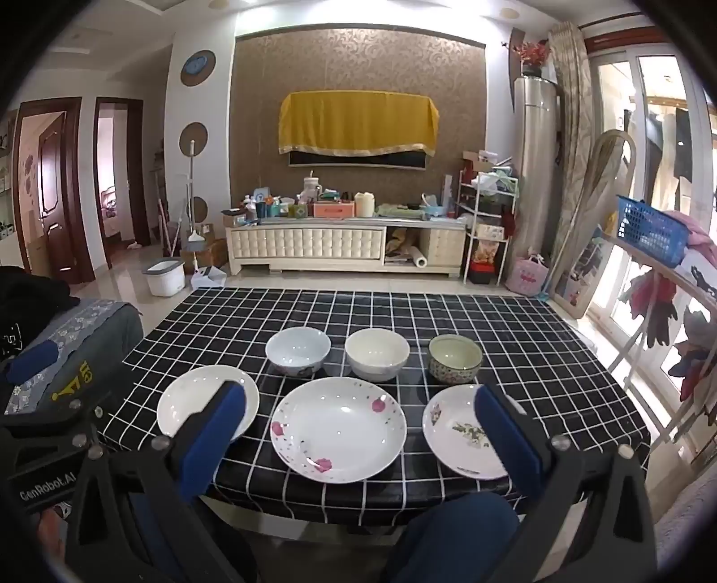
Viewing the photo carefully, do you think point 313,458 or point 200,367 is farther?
point 200,367

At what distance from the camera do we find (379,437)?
0.36 m

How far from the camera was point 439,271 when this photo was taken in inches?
77.26

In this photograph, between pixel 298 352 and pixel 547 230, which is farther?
pixel 547 230

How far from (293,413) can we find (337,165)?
191.6 centimetres

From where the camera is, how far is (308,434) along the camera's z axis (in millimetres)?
358

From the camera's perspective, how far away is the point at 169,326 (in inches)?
22.85

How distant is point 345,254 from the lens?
1889 mm

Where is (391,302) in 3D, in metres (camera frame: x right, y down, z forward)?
(0.085, -0.005, 0.728)

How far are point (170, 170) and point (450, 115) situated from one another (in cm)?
240.9

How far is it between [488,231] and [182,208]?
250.8 centimetres

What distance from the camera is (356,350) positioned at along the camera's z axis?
493 millimetres

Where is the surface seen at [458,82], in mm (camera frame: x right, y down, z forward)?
(780, -1755, 1533)

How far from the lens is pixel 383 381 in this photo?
1.475ft

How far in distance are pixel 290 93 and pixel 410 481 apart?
7.465 ft

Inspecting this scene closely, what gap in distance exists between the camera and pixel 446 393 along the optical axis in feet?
1.32

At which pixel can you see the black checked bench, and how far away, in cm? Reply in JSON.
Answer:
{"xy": [359, 310], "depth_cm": 69.1}
